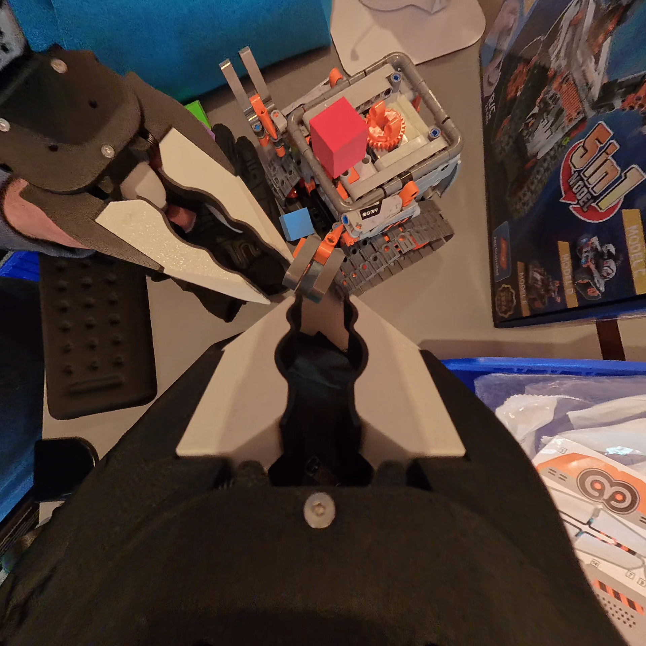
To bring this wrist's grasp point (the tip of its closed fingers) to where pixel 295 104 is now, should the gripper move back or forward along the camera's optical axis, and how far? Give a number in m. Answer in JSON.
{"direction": "forward", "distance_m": 0.054}

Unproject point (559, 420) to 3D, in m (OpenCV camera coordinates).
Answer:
(0.161, 0.066, 0.185)

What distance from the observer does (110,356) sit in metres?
0.275

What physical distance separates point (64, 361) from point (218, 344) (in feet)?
0.540

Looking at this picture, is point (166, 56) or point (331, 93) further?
point (166, 56)

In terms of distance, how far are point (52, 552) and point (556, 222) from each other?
0.434 metres

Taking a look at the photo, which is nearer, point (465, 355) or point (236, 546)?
point (236, 546)

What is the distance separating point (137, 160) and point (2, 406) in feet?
1.135

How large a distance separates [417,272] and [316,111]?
0.171 metres

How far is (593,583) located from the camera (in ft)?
0.596

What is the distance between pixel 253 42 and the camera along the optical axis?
0.873 feet

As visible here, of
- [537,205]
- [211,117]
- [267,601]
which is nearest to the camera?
[267,601]

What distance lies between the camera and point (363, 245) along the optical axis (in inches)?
8.83

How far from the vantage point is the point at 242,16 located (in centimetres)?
24.4

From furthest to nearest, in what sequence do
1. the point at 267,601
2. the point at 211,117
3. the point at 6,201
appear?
the point at 211,117
the point at 6,201
the point at 267,601

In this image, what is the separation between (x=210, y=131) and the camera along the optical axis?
10.87 inches

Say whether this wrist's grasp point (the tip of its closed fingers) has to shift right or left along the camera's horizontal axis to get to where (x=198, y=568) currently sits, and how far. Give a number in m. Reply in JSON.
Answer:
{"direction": "left", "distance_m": 0.020}

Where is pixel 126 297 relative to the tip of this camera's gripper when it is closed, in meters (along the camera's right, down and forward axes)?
(-0.208, -0.011, 0.132)

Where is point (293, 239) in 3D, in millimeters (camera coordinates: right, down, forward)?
(-29, -83, 270)

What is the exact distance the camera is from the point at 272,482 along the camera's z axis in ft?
0.712

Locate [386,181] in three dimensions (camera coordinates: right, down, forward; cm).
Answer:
(4.2, -9.4, 17.9)

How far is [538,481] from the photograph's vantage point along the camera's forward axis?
0.191 feet

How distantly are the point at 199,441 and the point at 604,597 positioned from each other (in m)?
0.288

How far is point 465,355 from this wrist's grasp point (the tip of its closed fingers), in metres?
0.193

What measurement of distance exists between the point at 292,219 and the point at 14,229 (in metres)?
0.206

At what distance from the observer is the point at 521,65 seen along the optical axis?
9.33 inches

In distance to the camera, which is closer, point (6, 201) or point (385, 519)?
point (385, 519)
